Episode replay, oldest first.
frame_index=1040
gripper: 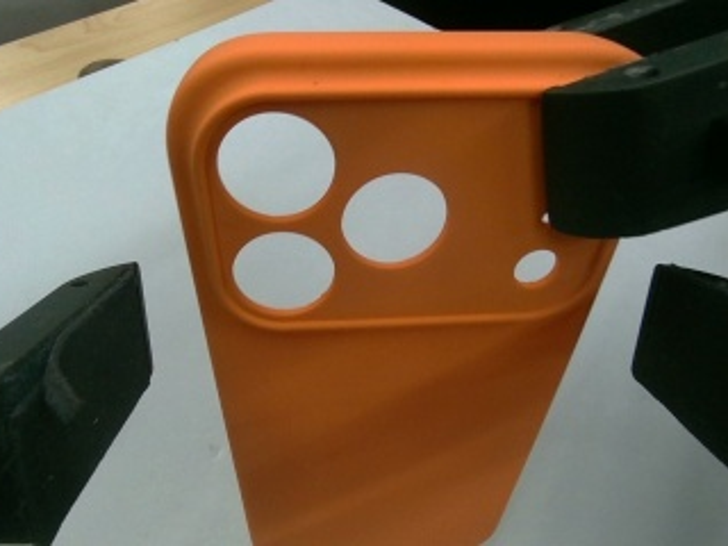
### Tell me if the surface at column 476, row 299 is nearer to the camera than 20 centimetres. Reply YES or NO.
YES

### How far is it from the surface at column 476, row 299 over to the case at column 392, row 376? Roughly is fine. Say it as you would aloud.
two centimetres

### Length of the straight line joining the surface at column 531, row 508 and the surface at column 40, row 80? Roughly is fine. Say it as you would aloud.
forty-two centimetres

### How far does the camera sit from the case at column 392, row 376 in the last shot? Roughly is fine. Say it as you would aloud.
nine centimetres

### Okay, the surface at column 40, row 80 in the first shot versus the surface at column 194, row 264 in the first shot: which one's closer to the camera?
the surface at column 194, row 264 in the first shot

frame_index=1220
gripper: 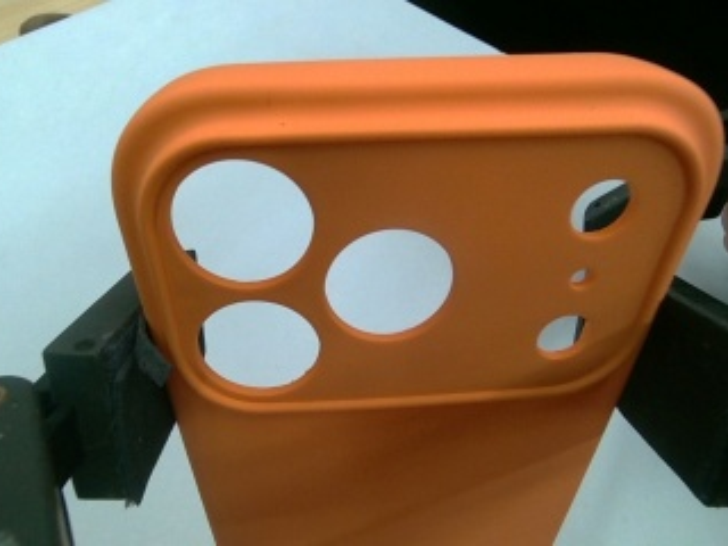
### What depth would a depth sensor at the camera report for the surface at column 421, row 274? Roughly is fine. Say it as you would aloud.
twenty-eight centimetres

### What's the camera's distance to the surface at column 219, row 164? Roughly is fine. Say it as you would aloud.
twenty-nine centimetres

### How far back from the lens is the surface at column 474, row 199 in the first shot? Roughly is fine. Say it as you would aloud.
eight centimetres

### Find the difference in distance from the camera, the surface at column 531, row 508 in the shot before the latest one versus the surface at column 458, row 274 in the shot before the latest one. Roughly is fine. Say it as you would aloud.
twelve centimetres

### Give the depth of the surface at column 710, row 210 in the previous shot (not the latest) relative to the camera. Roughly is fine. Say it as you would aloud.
six centimetres

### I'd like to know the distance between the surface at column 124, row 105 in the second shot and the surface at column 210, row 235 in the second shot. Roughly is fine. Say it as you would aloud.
eleven centimetres

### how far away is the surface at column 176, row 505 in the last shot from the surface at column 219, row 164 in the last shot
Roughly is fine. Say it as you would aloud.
nineteen centimetres

